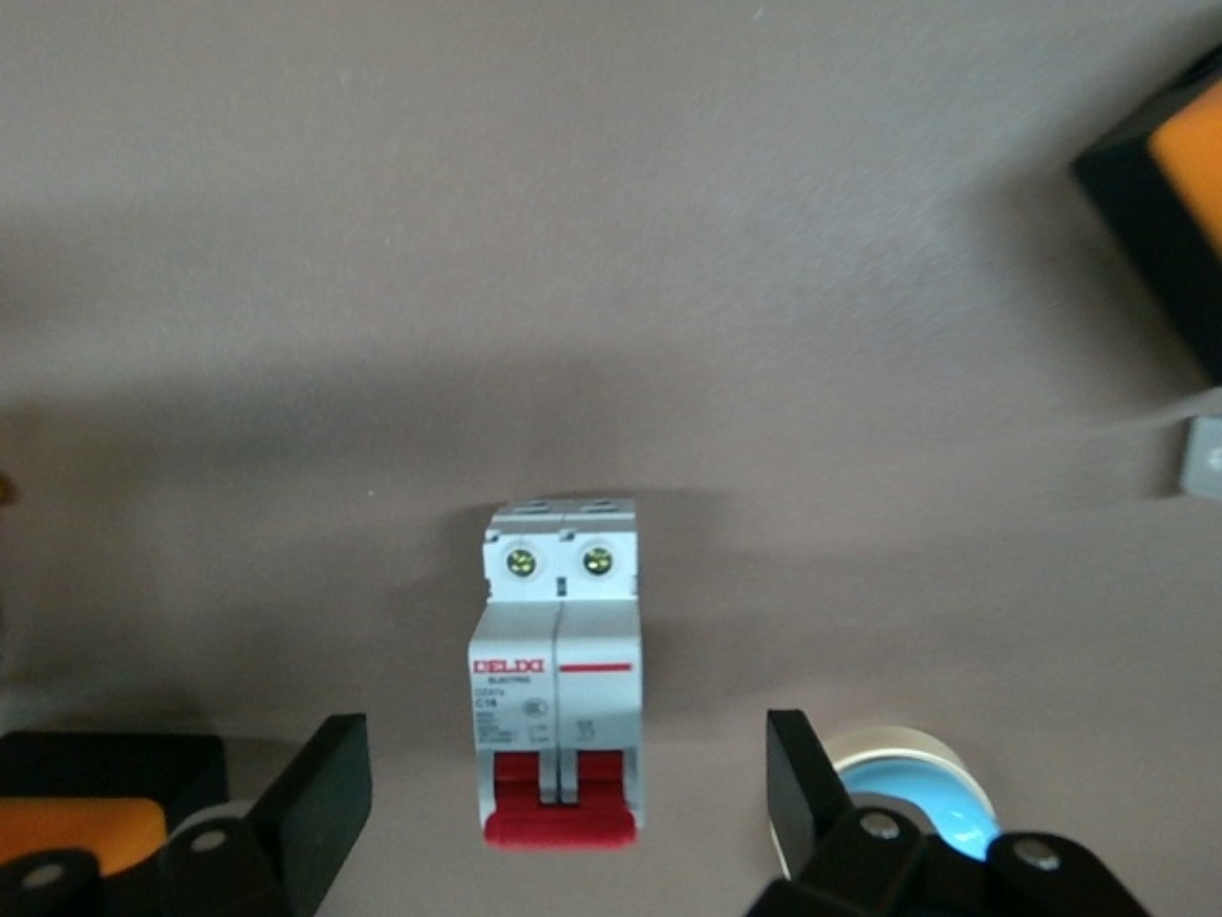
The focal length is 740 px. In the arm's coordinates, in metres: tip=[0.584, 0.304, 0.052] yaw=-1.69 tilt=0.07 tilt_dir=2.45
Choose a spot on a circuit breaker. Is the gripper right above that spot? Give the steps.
Circuit breaker: at (560, 671)
Spot straight below the gripper: (566, 730)
Gap right in the picture ≈ -0.001 m
Gap up in the picture ≈ 0.017 m
Picture right, in the arm's axes = (cos(yaw), sin(yaw)) = (cos(-1.69), sin(-1.69)) = (-0.119, -0.993)
Picture up, in the arm's axes = (-sin(yaw), cos(yaw)) = (0.993, -0.119)
Move = gap right × picture right + gap up × picture up = -0.001 × (-0.119, -0.993) + 0.017 × (0.993, -0.119) = (0.017, -0.001) m
Target = tip + move = (0.584, 0.304) + (0.017, -0.001) = (0.601, 0.303) m
Distance to move = √(0.017² + (-0.001)²) = 0.017 m
Lined up (within 0.02 m)? 0.017 < 0.02, so yes
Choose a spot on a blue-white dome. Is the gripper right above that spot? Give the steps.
Blue-white dome: at (917, 793)
Spot straight below the gripper: (566, 730)
Gap right in the picture ≈ 0.092 m
Gap up in the picture ≈ -0.038 m
Picture right, in the arm's axes = (cos(yaw), sin(yaw)) = (cos(-1.69), sin(-1.69)) = (-0.119, -0.993)
Picture up, in the arm's axes = (-sin(yaw), cos(yaw)) = (0.993, -0.119)
Move = gap right × picture right + gap up × picture up = 0.092 × (-0.119, -0.993) + (-0.038) × (0.993, -0.119) = (-0.049, -0.087) m
Target = tip + move = (0.584, 0.304) + (-0.049, -0.087) = (0.535, 0.217) m
Distance to move = √((-0.049)² + (-0.087)²) = 0.100 m
Lined up (within 0.02 m)? 0.100 ≥ 0.02, so no
